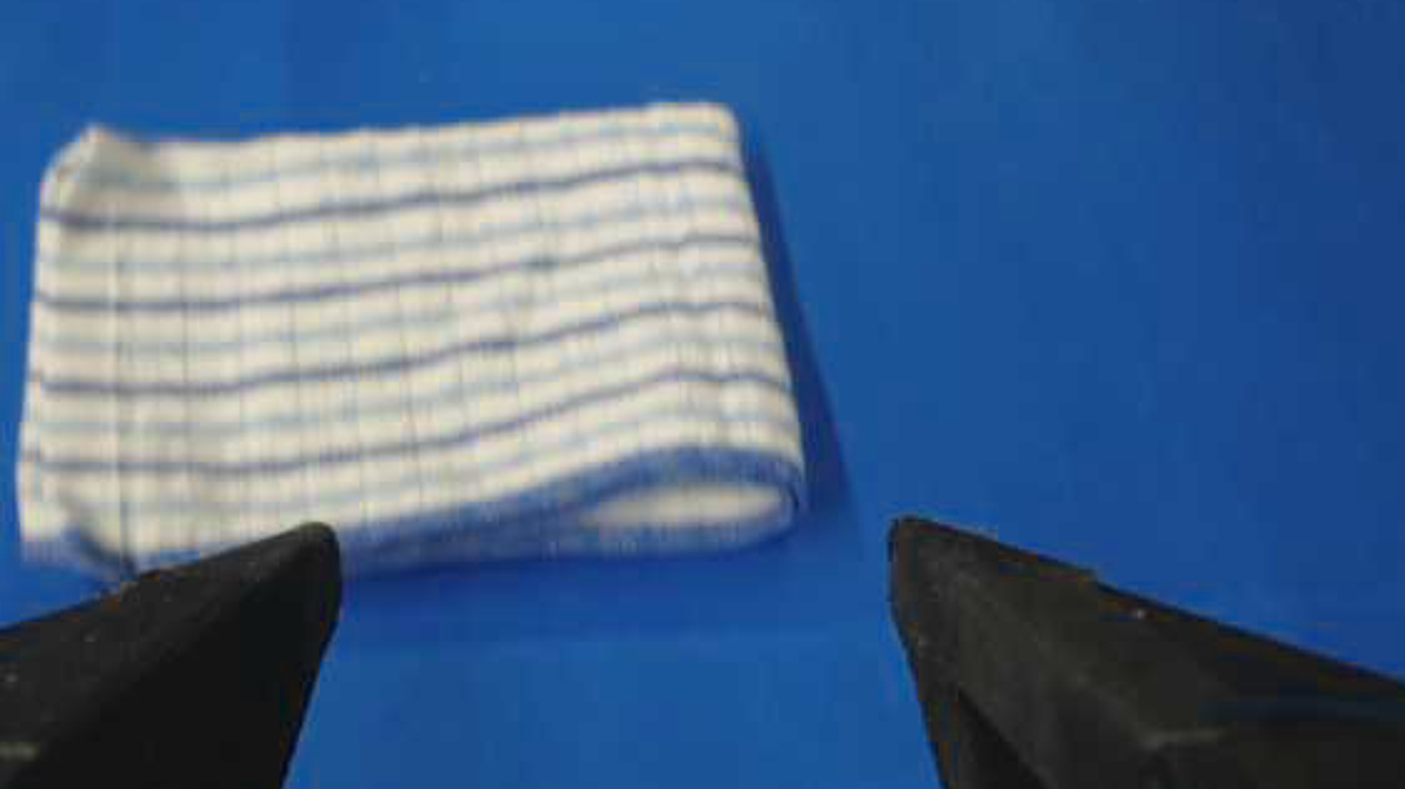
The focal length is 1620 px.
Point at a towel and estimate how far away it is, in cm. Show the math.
Location: (403, 330)
Endpoints: (28, 357), (781, 327)
Apparent size = √((781 - 28)² + (357 - 327)²) = 754 px
Real size ≈ 17.9 cm
Depth = focal length · real size / apparent size = 1620 · 17.9 / 754 = 38.5 cm
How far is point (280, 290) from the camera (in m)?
0.403
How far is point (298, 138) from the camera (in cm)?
42.5
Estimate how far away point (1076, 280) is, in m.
0.424
